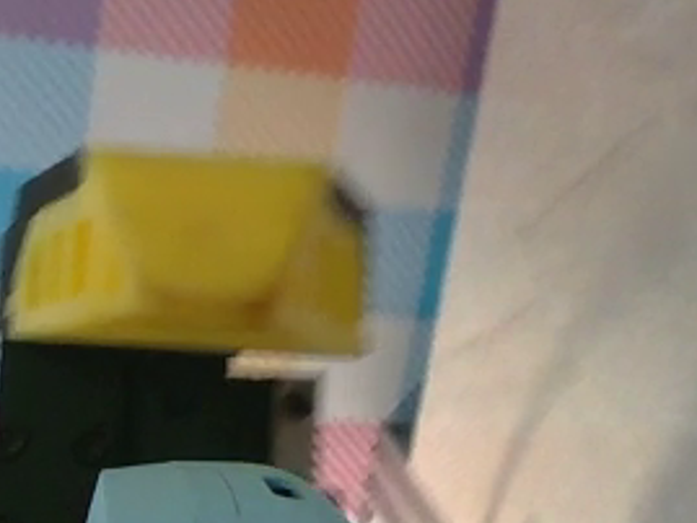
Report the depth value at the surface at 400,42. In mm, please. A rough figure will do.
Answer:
In camera coordinates, the surface at 400,42 has a depth of 728 millimetres.
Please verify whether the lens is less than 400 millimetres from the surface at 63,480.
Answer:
yes
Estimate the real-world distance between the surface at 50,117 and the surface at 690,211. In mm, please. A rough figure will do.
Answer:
The actual distance between the surface at 50,117 and the surface at 690,211 is close to 410 millimetres.
